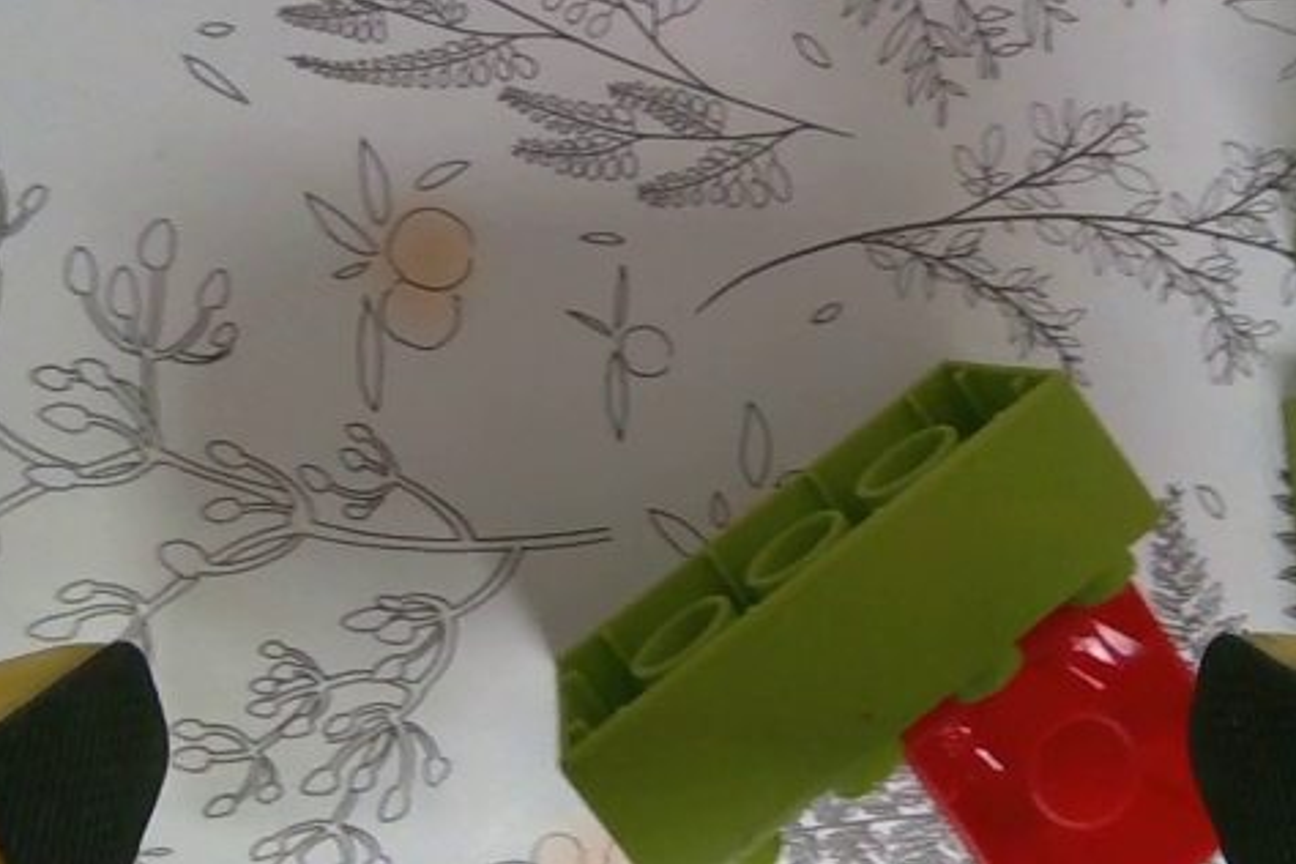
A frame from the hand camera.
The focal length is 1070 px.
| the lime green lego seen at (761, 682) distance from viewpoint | 11 centimetres |
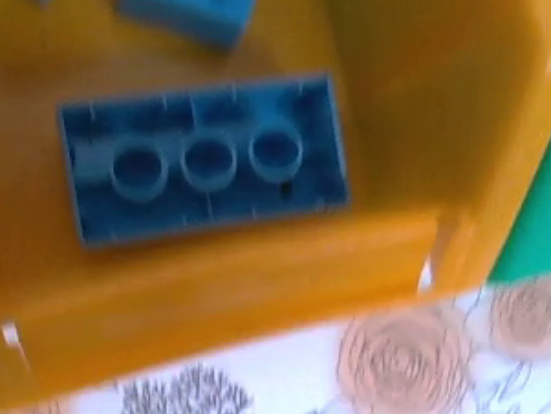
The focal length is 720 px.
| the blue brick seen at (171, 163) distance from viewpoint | 16 centimetres |
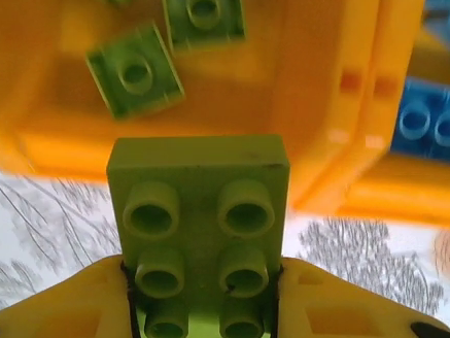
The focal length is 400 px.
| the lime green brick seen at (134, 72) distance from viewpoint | 16 centimetres |
